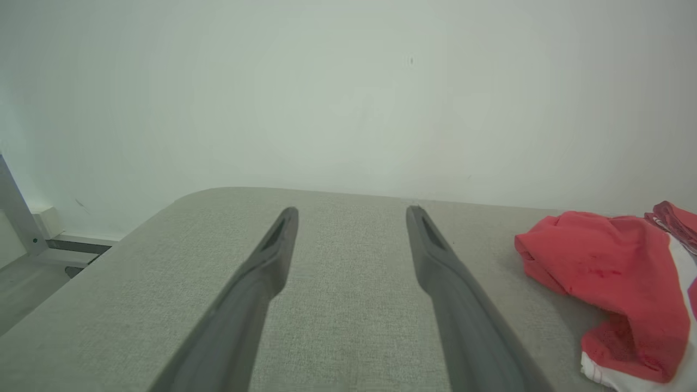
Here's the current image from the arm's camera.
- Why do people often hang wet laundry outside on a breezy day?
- Moving air carries moisture away, so the laundry dries faster.
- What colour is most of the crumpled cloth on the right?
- Most of it is red.
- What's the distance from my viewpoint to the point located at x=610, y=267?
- Roughly 9.4 in
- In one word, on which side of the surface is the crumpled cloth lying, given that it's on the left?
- Right
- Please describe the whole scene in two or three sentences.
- Two gripper fingers reach out over a mostly bare, grey-green surface with a rounded corner. Some crumpled cloth lies at the right edge, and a plain pale wall stands behind. On the left, part of a floor and a light-coloured frame can be seen.
